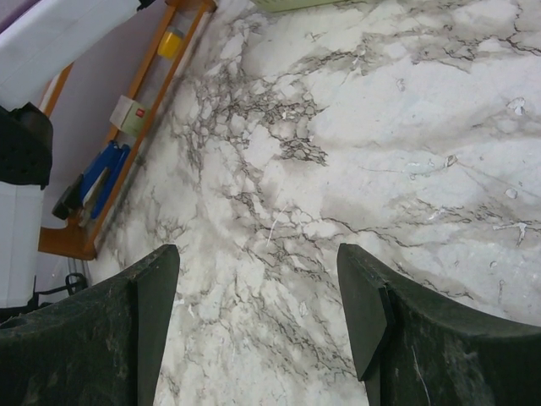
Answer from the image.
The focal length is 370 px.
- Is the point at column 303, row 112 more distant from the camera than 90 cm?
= no
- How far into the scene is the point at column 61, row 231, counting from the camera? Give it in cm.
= 67.2
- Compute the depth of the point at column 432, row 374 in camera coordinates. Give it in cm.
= 6.4
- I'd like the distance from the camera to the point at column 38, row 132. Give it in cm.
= 41.4
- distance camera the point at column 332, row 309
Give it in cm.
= 25.4
